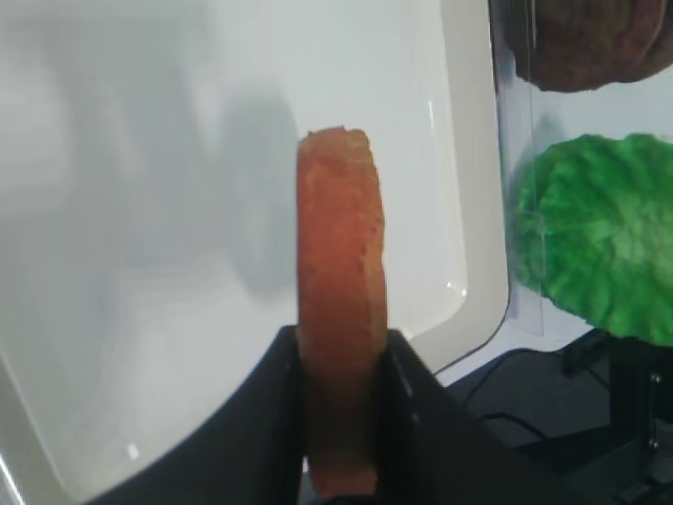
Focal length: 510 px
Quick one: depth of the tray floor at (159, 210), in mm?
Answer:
214mm
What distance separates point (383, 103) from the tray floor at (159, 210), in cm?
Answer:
11.8cm
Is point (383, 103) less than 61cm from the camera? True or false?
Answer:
true
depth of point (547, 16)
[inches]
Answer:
9.8in
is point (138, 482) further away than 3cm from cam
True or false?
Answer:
true
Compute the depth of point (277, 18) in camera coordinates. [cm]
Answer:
22.0cm
